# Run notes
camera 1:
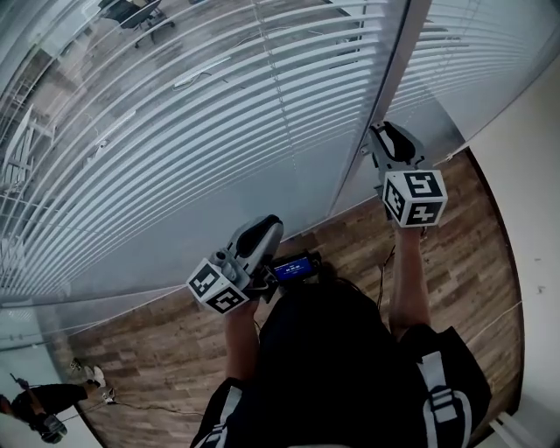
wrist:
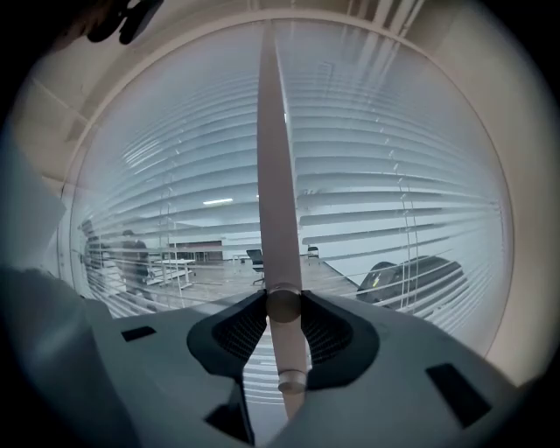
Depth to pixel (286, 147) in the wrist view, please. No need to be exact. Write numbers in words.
One hundred sixteen millimetres.

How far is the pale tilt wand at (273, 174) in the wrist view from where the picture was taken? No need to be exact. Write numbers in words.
One hundred fourteen millimetres.

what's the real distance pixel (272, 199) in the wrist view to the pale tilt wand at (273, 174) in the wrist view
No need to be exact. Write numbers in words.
Twenty-four millimetres.

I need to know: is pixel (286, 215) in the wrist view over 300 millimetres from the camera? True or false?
False.

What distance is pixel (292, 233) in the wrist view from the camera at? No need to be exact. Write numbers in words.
One hundred eight millimetres.

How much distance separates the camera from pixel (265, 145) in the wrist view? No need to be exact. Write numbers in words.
One hundred seventeen millimetres.

